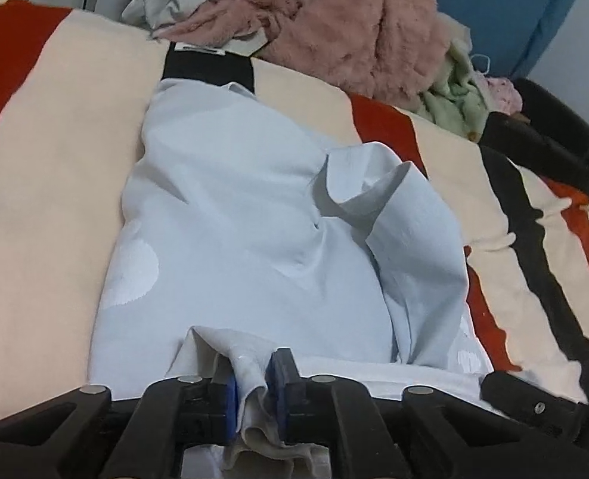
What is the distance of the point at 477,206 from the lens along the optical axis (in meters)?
0.47

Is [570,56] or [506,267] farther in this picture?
[570,56]

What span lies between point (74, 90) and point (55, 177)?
10.6 cm

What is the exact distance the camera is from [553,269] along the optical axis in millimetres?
471

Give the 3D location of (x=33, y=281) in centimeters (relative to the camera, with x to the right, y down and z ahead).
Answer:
(-12.4, 2.0, 18.6)

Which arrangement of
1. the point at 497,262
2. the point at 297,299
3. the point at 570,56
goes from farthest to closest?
the point at 570,56
the point at 497,262
the point at 297,299

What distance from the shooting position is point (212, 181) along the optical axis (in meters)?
0.26

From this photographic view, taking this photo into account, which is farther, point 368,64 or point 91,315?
point 368,64

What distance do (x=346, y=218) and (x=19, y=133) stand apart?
0.22m

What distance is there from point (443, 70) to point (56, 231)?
3.933 feet

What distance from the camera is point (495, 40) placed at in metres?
1.65

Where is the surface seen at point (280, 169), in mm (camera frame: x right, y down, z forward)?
(-9, -45, 287)

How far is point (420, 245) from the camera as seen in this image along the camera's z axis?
240 millimetres

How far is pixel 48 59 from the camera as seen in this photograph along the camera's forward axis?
313 millimetres

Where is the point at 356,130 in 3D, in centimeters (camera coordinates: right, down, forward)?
(6.5, -11.3, 45.2)

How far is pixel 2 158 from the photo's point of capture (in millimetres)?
229

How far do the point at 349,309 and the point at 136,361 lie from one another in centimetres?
11.6

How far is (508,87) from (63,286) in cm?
162.5

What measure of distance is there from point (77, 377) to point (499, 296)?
1.114 ft

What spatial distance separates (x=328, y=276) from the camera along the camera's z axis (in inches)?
9.64

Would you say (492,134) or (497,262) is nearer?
(497,262)

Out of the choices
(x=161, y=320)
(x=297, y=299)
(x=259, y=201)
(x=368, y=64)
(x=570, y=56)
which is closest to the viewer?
(x=161, y=320)

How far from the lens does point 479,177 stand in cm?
51.7
